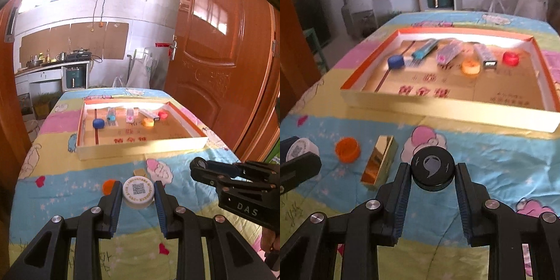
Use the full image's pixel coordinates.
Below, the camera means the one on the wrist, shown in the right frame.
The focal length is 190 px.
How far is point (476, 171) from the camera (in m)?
0.181
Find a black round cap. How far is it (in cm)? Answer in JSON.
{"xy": [432, 168], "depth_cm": 11.7}
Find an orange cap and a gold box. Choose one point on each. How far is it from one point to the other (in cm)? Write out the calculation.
Orange cap: pixel (347, 149), depth ≈ 20.6 cm
Gold box: pixel (379, 160), depth ≈ 18.4 cm
Difference in the image plane ≈ 4.7 cm
Depth difference = 20.6 - 18.4 = 2.2 cm
Total distance = sqrt(difference in the image plane^2 + depth difference^2) = sqrt(4.7^2 + 2.2^2) = 5.2 cm
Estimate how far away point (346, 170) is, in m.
0.196
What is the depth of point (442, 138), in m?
0.215
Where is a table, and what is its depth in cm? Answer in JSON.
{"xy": [514, 164], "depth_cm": 18.2}
